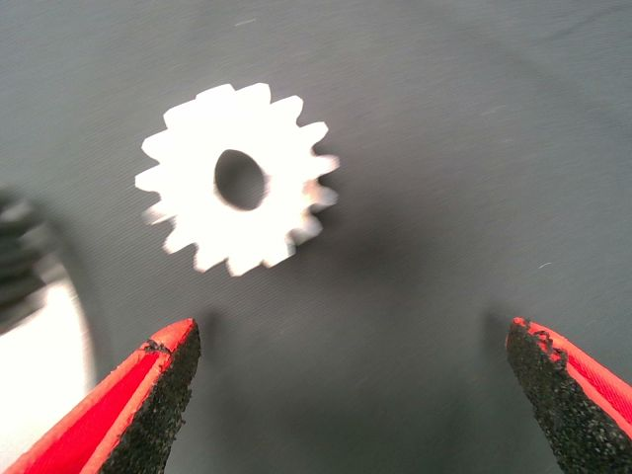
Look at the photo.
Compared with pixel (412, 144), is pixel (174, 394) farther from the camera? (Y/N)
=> N
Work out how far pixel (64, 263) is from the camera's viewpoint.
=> Roughly 10.7 centimetres
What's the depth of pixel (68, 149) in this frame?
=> Roughly 10.5 centimetres
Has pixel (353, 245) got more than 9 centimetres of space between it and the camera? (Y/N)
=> Y
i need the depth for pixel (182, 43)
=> Roughly 10.4 centimetres
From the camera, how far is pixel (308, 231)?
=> Roughly 10.5 centimetres
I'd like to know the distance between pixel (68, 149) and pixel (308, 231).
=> Roughly 7.1 centimetres
